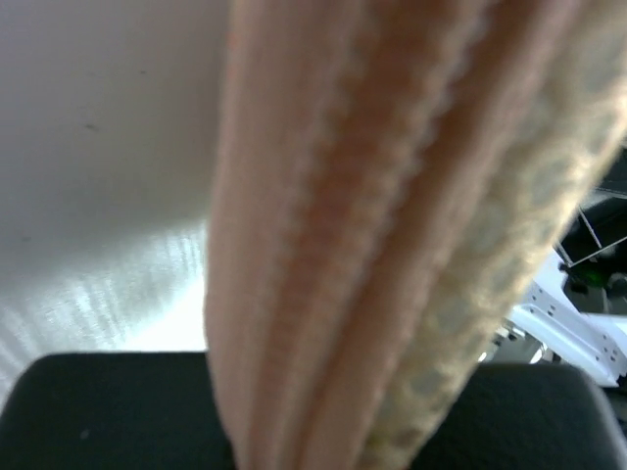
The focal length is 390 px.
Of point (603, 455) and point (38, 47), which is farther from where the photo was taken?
point (38, 47)

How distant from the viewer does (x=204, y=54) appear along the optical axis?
95 millimetres

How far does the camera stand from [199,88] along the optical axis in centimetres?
9.9

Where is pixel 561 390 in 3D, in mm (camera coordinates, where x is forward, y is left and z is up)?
(33, -21, -13)

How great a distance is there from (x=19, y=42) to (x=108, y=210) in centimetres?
4.0

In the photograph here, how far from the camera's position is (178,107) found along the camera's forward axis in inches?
3.78

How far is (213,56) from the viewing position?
9.8cm

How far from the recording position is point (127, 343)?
0.124 meters

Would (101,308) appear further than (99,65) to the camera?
Yes

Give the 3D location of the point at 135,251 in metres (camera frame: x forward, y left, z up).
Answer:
(0.108, 0.052, -0.004)

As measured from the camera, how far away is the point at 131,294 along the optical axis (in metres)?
0.115

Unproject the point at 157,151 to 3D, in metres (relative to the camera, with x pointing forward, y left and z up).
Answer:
(0.097, 0.041, 0.022)

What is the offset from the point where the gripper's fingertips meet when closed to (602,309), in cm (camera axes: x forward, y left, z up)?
(24.4, -29.6, -5.7)

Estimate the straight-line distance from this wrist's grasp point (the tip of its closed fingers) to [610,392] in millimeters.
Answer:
578

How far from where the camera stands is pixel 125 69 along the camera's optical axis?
79 millimetres

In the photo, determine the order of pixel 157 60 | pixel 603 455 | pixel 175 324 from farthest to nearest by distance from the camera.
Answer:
pixel 175 324
pixel 157 60
pixel 603 455

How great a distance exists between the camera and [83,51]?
0.071 meters

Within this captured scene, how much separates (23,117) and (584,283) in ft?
1.515

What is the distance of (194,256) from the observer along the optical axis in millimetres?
133

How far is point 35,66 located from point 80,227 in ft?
0.119

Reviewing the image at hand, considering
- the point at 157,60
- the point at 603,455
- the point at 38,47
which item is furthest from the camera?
the point at 157,60

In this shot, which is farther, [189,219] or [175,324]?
[175,324]

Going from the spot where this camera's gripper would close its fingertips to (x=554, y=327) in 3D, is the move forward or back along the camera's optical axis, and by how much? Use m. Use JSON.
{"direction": "forward", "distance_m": 0.367}

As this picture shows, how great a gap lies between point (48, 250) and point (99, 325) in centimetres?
3.4

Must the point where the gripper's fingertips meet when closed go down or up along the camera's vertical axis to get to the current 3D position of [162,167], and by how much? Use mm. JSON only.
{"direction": "up", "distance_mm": 37}

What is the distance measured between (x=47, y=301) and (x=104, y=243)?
0.018 m
